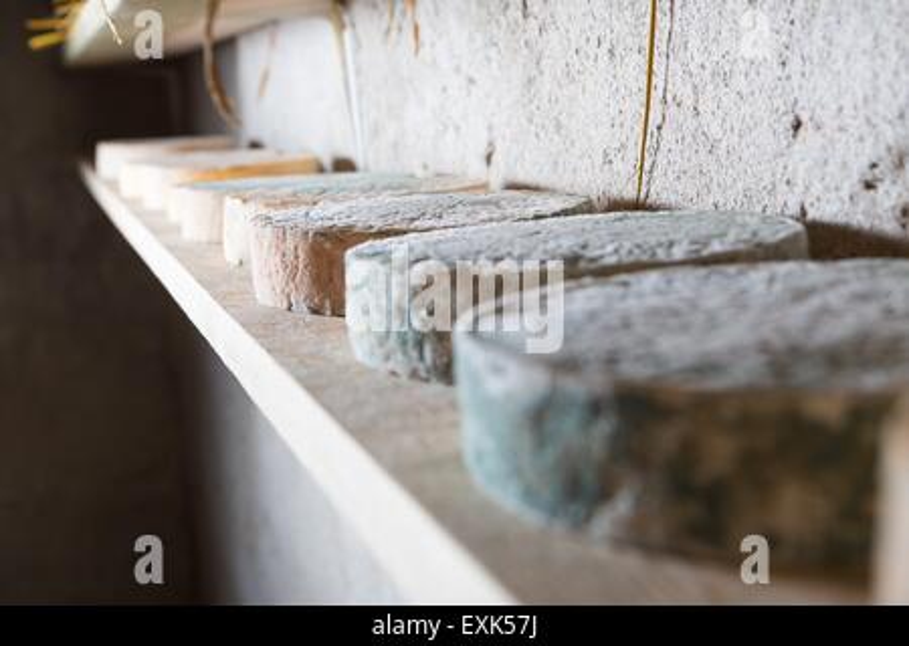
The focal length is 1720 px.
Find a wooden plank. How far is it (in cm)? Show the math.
Pixel: (411, 457)
Opposite edges: (83, 172), (835, 602)
Apparent size = √((835 - 83)² + (602 - 172)²) = 866 px
Real size ≈ 65.0 cm
Distance = focal length · real size / apparent size = 1720 · 65.0 / 866 = 129.1 cm
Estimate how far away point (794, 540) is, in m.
1.112
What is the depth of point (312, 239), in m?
1.716
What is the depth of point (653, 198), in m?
1.901
